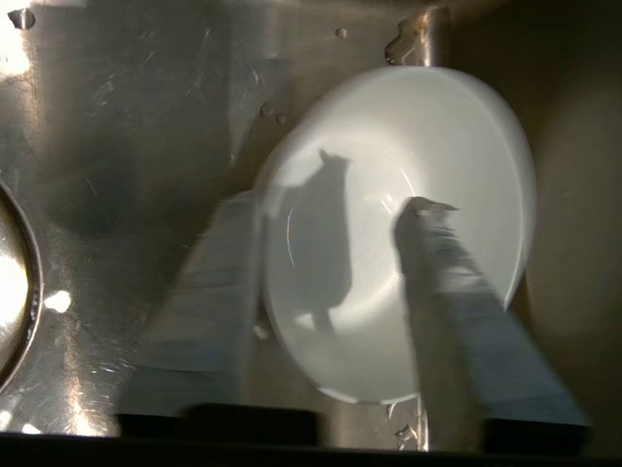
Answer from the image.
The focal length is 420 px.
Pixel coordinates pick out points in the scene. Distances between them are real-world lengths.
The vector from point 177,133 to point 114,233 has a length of 52 mm.
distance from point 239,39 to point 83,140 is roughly 82 mm
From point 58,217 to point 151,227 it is 38 mm.
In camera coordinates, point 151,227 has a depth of 187 mm.
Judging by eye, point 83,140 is 167 mm from the camera.
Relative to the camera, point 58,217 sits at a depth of 167 mm.
